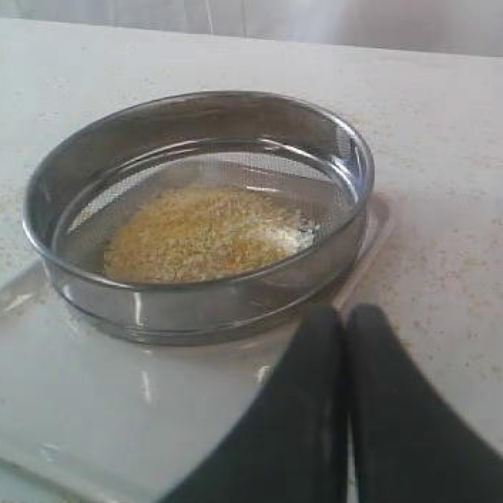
[request] Which way, up or down in the wrist camera picture, should the jaws move so they point straight at the white tray at [34, 389]?
[reply] down
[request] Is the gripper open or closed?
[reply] closed, fingers together
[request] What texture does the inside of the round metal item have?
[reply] fine wire mesh
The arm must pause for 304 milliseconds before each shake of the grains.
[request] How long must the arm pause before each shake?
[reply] 304 milliseconds
[request] Going 4 inches along the direction the fingers point: short of the white tray at [34, 389] still? (yes/no)
[reply] yes
[request] Which way, and how far, should the hand shift sideways to be centered on the white tray at [34, 389] (inches)? Leave out the unit. Use signs: + is right.
[reply] -5.7
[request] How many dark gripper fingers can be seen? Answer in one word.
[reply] Two
